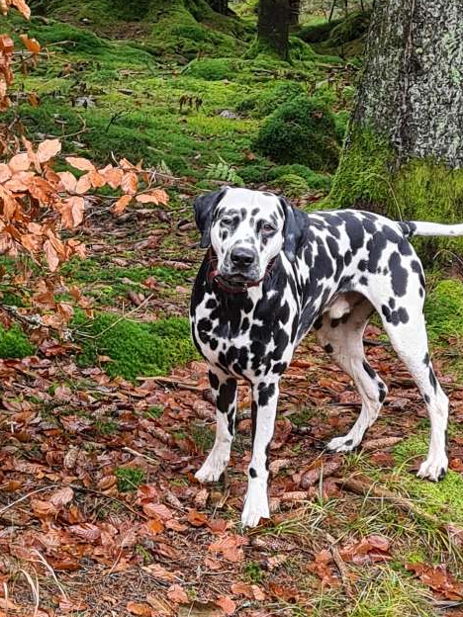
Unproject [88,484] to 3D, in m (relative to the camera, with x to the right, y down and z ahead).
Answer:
(-0.76, 0.93, 5.28)

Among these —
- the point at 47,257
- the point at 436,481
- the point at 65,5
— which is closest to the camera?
the point at 47,257

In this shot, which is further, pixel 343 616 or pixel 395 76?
pixel 395 76

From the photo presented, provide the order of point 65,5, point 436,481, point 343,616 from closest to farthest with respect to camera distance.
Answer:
point 343,616 → point 436,481 → point 65,5

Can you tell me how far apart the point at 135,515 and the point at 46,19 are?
11.2m

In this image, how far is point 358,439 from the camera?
599cm

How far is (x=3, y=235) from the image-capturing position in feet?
12.4

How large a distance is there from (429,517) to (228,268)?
1.71 metres

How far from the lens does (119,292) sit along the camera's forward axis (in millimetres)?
7498

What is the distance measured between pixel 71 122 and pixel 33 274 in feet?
19.2

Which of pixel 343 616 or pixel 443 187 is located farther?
pixel 443 187

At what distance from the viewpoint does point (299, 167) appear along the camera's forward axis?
10.2 meters

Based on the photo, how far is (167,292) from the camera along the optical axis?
7651 mm

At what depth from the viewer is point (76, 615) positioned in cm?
433

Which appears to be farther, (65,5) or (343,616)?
(65,5)

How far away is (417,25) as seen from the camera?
747 cm

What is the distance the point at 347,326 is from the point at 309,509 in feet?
4.51

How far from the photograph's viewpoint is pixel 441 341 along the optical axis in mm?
7051

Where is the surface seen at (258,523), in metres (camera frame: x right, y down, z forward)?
(0.14, 1.12, 5.14)

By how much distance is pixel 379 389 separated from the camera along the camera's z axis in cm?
612

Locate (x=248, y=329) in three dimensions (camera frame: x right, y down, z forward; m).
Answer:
(0.09, 0.11, 5.13)

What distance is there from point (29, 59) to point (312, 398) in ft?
9.59

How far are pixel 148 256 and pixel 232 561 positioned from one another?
12.8ft
